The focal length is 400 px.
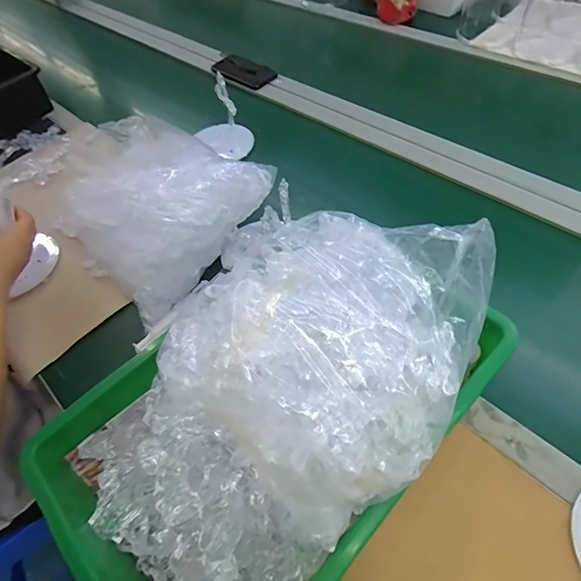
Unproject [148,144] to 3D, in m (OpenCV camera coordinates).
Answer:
(-0.201, -0.206, 0.558)

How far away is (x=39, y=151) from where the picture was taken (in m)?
0.808

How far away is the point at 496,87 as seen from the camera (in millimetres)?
882

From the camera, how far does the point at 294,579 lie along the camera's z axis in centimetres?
33.1

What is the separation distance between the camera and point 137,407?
17.21 inches

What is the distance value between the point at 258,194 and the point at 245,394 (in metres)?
0.310

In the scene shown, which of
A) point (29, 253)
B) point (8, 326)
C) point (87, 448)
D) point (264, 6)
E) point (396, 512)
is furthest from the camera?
point (264, 6)

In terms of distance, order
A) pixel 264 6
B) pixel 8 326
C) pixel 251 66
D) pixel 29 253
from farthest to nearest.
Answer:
pixel 264 6 → pixel 251 66 → pixel 29 253 → pixel 8 326

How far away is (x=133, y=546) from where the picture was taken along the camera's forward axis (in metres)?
0.361

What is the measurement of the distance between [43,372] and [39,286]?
0.151 m

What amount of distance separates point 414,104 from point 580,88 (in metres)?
0.338

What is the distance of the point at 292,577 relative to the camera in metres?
0.331

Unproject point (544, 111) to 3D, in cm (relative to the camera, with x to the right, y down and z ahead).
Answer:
(55.7, -39.5, 87.2)

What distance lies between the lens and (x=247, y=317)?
311mm

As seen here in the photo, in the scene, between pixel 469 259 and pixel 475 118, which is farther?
pixel 475 118

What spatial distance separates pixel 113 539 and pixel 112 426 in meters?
0.106

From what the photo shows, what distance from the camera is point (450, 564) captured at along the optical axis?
35.1cm

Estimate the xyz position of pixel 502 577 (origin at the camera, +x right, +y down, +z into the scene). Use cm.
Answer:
(18.0, 24.3, 34.3)

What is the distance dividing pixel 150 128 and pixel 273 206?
204 mm

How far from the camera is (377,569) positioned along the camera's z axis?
35.9cm

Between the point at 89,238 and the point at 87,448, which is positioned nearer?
the point at 87,448

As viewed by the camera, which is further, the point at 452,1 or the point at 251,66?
the point at 452,1

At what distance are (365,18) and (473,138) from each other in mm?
453
